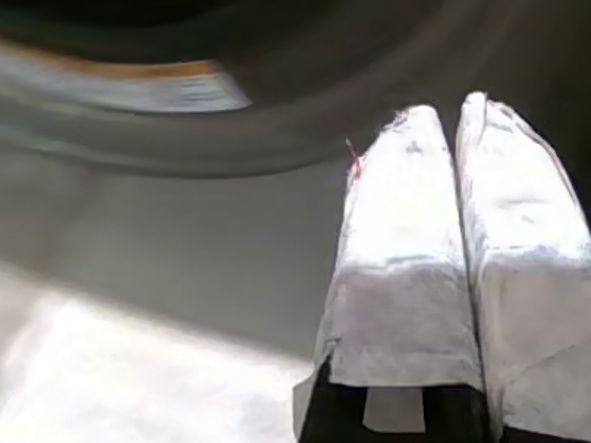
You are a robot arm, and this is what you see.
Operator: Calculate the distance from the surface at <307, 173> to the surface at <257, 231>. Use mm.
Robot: 96 mm
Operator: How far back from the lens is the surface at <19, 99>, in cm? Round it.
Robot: 60 cm
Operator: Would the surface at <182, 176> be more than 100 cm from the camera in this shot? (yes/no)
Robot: No
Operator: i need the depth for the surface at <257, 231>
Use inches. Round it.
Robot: 24 in
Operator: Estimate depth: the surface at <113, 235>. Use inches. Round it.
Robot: 28 in
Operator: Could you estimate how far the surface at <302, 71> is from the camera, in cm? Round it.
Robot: 50 cm
